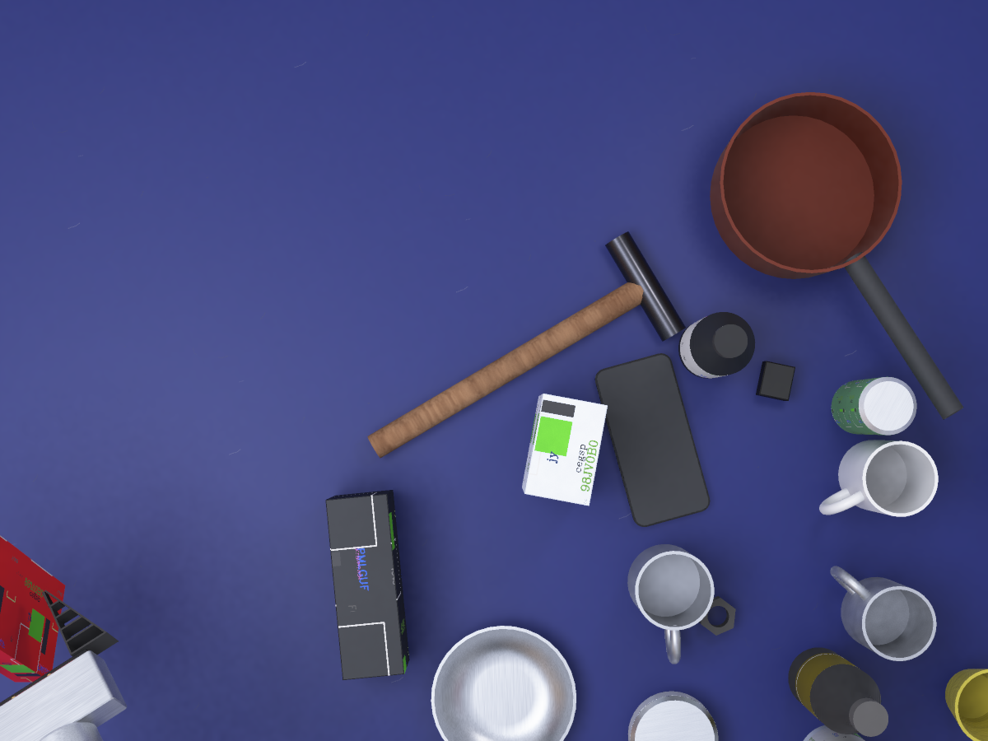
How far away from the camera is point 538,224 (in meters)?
1.685

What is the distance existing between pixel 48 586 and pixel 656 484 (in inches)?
22.94

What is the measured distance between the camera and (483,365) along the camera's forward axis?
1680 mm

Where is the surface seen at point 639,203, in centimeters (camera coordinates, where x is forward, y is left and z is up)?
(168.5, -14.4, 16.5)

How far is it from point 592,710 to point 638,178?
52.7cm

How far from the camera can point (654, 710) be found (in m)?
1.635

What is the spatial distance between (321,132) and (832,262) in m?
0.522

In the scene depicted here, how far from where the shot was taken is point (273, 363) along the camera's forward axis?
1.680m

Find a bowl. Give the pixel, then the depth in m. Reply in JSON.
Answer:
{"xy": [503, 688], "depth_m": 1.666}

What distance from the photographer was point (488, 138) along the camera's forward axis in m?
1.687

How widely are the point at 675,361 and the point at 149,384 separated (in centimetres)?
52.0

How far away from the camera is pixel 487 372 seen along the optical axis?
5.434 feet

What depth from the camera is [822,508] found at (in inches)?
63.43

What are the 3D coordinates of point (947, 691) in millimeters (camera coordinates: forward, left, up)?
(1658, -441, -312)

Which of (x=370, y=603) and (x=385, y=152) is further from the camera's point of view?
(x=385, y=152)

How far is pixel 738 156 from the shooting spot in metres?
1.683

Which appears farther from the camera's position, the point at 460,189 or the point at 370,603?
the point at 460,189

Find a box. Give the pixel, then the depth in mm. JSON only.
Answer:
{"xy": [367, 584], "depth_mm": 1577}

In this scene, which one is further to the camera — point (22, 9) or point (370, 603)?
point (22, 9)
